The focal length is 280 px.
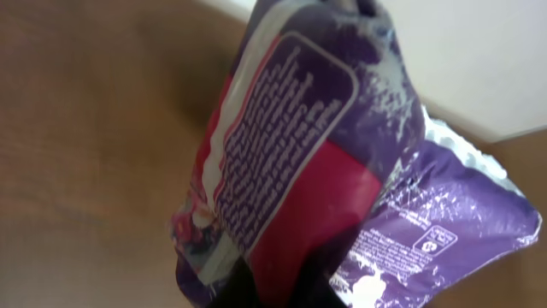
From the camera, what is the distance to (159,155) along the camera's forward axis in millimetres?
333

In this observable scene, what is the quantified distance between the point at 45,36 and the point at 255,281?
376 mm

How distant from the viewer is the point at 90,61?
31.7cm

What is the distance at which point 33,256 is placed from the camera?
0.257 m

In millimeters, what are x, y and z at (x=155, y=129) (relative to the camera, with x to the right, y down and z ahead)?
(-145, -31, 337)

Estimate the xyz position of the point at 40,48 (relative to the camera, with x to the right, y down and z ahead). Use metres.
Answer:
(-0.253, -0.115, 0.296)

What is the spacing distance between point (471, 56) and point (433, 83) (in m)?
0.094

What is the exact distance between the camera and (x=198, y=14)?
401 mm

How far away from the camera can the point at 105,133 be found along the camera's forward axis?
309mm

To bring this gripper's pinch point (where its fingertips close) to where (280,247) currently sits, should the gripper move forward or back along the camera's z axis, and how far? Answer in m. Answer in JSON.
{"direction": "back", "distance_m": 0.024}

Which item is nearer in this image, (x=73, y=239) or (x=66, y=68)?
(x=73, y=239)

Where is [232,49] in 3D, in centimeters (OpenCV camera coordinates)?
(-6.4, -15.9, 41.8)

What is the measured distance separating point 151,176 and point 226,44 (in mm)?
221

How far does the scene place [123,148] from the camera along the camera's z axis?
0.315 m

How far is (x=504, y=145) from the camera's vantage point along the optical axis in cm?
81.8

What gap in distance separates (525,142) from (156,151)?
0.959 meters

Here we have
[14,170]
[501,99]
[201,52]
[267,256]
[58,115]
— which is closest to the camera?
[267,256]

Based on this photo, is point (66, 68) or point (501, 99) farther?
point (501, 99)

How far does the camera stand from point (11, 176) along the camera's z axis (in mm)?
261

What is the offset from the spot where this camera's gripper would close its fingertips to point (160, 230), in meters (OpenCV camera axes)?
(-0.130, 0.053, 0.220)

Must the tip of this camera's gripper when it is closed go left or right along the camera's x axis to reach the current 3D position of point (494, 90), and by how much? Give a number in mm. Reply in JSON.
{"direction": "right", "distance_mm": 490}

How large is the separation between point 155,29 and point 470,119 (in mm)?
788

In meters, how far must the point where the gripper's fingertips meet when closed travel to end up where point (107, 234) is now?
0.266

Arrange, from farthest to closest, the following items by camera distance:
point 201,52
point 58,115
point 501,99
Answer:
point 501,99 → point 201,52 → point 58,115

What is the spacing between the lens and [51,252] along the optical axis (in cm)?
26.4
